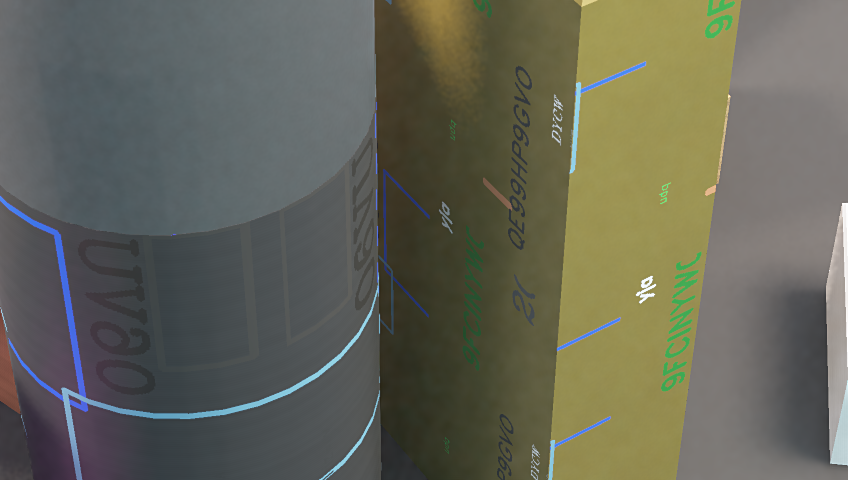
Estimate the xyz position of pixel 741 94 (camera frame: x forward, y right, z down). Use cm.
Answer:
(62.6, 9.5, -4.4)

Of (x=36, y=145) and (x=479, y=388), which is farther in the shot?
(x=479, y=388)

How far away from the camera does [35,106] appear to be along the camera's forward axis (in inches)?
13.70

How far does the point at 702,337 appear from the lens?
55.3 cm

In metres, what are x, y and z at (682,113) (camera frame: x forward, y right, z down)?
(0.403, 0.050, -0.024)

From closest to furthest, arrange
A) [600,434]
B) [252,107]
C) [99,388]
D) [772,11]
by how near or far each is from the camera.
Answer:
1. [252,107]
2. [99,388]
3. [600,434]
4. [772,11]

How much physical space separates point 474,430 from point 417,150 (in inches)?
2.82

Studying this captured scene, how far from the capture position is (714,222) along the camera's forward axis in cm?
58.5

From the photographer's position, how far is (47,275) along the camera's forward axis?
0.377 metres

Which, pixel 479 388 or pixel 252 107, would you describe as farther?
pixel 479 388

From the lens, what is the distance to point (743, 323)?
55.7 centimetres

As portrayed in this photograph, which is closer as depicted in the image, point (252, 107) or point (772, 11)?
point (252, 107)

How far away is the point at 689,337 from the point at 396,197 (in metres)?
0.072

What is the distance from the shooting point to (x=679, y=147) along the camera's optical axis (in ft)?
1.342

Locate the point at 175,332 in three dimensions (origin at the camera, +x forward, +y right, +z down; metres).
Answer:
(0.378, -0.045, 0.017)

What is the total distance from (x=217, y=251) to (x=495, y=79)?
71 millimetres

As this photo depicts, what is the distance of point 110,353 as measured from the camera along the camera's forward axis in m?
0.384

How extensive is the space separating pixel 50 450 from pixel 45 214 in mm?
71

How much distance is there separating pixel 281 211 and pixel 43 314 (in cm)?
5.3

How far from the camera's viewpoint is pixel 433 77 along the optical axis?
1.403ft

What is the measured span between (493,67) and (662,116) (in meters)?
0.034

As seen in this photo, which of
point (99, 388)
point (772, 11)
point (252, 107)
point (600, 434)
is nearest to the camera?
point (252, 107)

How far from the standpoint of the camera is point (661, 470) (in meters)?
0.481
